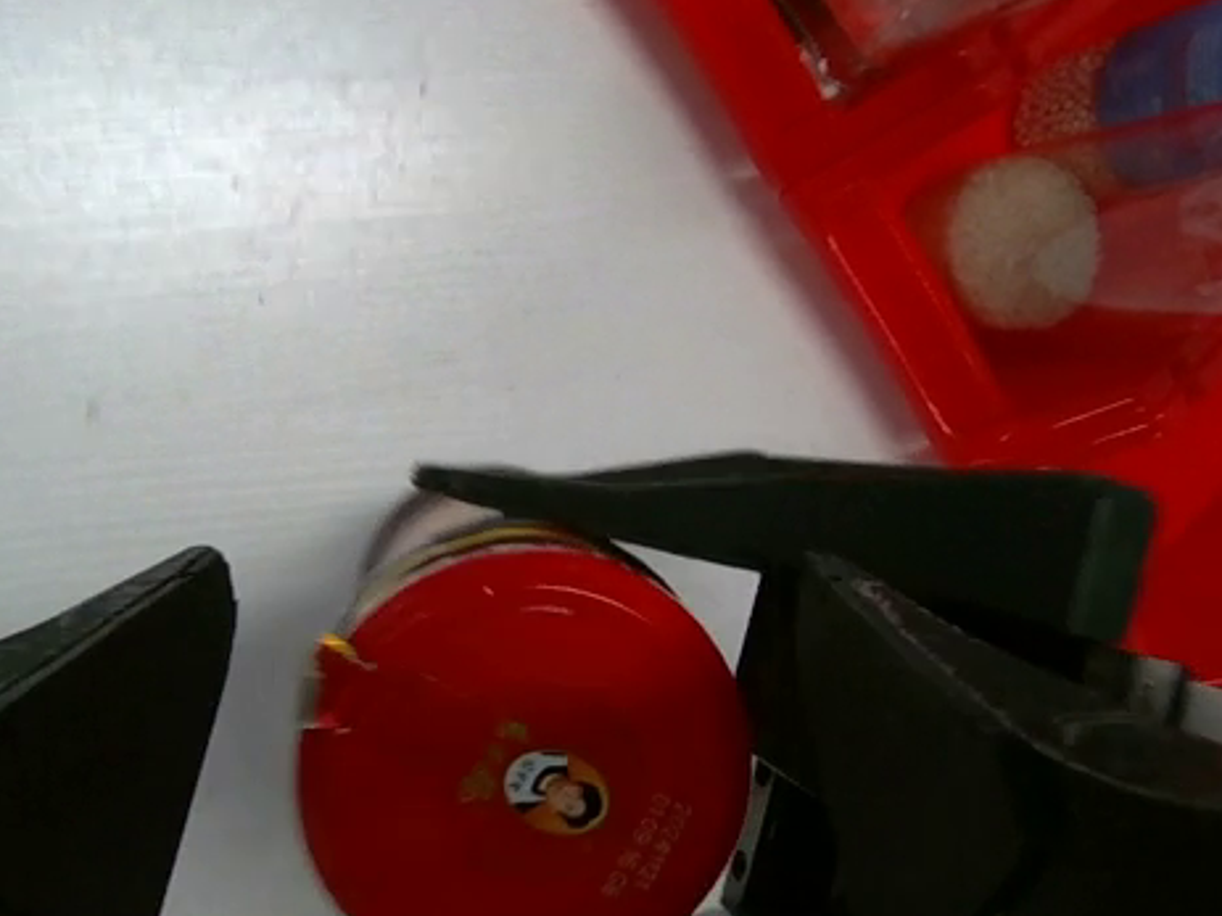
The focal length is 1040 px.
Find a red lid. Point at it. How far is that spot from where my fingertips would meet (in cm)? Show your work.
Where the fingertips would meet: at (510, 575), depth ≈ 14.9 cm
Red lid: at (523, 758), depth ≈ 14.5 cm
Forward = object depth − fingertip depth = 14.5 − 14.9 = -0.4 cm
Right of the fingertips ≈ 0.2 cm
Down from the fingertips ≈ 2.5 cm
Straight-line distance = √(forward² + right² + down²) = √((-0.4)² + 0.2² + 2.5²) = 2.5 cm
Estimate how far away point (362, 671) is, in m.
0.142
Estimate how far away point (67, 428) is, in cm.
29.5
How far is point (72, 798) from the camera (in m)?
0.100
